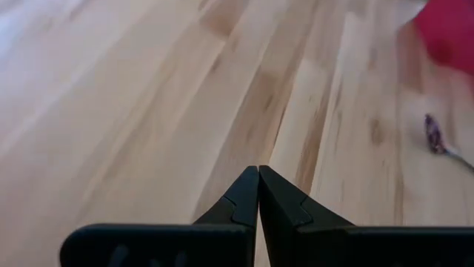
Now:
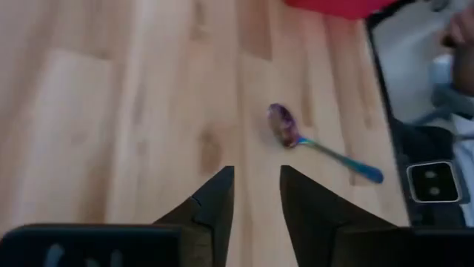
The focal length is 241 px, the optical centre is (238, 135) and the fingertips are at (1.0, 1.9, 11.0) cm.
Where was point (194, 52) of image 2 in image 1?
[369, 76]
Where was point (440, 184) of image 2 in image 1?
out of view
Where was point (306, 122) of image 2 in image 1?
[450, 143]
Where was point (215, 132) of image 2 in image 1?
[379, 122]
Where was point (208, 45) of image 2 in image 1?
[377, 75]
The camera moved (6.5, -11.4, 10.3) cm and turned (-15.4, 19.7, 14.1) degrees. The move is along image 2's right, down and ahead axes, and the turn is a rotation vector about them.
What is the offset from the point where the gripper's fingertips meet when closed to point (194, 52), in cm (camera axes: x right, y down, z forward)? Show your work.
In image 1: (369, 76)
Lens distortion: small
Without the rotation = (369, 76) rotated by (15.4, -19.7, -14.1) degrees = (259, -10)
Parallax in x = 259 − 194 = 65 px
Pixels from centre = 259 − 238 = 21 px
Depth = (focal length × move right − pixels from centre × move ahead) / parallax = (241 × 6.5 − 21 × 10.3) / 65 = (1566.5 − 216.3) / 65 = 1350.2 / 65 = 20.8 cm
Right of the camera = (x − centre x) × depth / focal length = (194 − 238) × 20.8 / 241 = -3.8 cm
Down from the camera = (y − centre y) × depth / focal length = (52 − 135) × 20.8 / 241 = -7.2 cm
Offset = (right, down, depth) − fingertips = (-3.8, -7.2, 20.8) − (1.0, 1.9, 11.0) = (-4.8, -9.1, 9.8) cm
Between the fingers? no
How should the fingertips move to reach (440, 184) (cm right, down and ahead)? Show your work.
In image 1: out of view, so can't triangulate
Estimated depth ≈ 26.3 cm
Right of the camera ≈ 22.4 cm
Down from the camera ≈ 5.4 cm
Offset = (right, down, depth) − fingertips = (22.4, 5.4, 26.3) − (1.0, 1.9, 11.0) = (21.4, 3.5, 15.3) cm
Between the fingers? no
